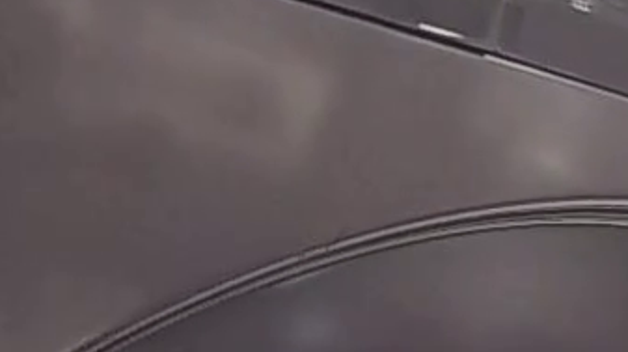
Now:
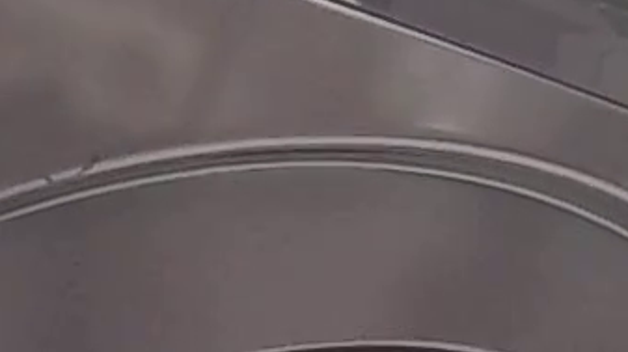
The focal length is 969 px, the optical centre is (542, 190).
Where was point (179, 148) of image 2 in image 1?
[409, 217]
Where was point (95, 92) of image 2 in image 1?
[333, 169]
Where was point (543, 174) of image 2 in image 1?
out of view
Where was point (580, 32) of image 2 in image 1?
out of view
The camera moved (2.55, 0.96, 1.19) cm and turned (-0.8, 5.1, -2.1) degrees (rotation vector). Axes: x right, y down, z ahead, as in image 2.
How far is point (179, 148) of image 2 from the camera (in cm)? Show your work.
Same point in image 1: (409, 217)
Lens distortion: too large to triangulate
Depth by eye ≈ 17.9 cm
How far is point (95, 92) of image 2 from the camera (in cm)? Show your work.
Same point in image 1: (333, 169)
Lens distortion: too large to triangulate
Depth by eye ≈ 16.7 cm
